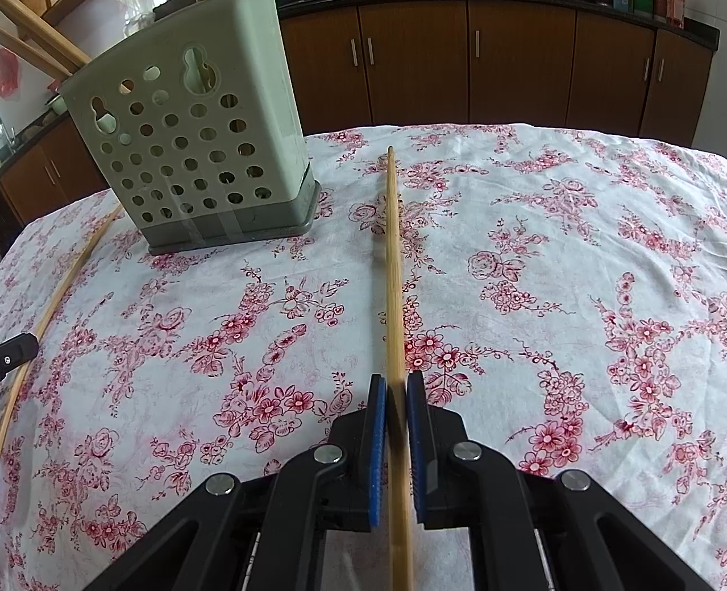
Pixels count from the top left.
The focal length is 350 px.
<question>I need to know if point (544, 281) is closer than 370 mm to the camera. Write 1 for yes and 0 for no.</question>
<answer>1</answer>
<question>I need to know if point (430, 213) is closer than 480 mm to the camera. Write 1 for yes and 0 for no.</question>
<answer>1</answer>
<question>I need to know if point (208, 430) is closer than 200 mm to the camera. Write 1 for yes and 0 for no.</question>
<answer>1</answer>
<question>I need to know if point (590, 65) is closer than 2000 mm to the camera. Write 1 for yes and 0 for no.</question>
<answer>1</answer>
